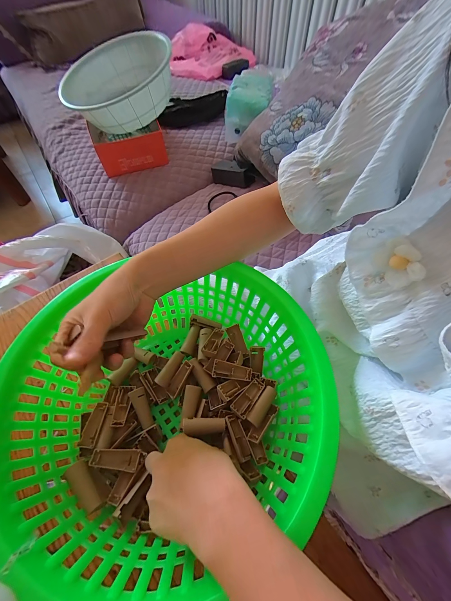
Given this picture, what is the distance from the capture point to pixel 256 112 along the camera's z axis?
0.803 meters

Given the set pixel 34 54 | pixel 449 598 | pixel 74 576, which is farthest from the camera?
pixel 34 54

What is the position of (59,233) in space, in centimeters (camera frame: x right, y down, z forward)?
(-44.6, -17.9, 65.2)

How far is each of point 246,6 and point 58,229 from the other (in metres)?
1.845

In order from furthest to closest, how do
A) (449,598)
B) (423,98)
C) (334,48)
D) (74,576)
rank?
(334,48) > (449,598) > (74,576) > (423,98)

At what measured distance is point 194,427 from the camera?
28.7 cm

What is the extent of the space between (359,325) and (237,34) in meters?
2.110

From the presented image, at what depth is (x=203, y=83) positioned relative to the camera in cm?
116.4

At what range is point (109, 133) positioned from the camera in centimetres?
72.0

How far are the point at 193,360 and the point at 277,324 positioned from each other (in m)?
0.125

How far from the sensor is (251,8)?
1.401 m

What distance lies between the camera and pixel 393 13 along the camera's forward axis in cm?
51.4

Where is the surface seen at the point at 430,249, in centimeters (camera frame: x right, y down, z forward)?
(15.0, -3.8, 17.7)

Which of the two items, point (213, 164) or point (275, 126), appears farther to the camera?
point (213, 164)

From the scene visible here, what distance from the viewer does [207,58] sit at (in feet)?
4.014

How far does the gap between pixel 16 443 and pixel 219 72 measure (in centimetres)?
161.0

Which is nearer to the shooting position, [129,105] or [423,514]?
[423,514]

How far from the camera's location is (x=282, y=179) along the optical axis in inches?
10.55

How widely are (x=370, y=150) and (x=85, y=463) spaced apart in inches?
16.54

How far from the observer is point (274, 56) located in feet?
4.178

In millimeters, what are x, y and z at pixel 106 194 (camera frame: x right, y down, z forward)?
(-353, -316, 720)

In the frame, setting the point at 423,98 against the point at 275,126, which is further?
the point at 275,126

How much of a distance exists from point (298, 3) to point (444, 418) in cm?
172.3
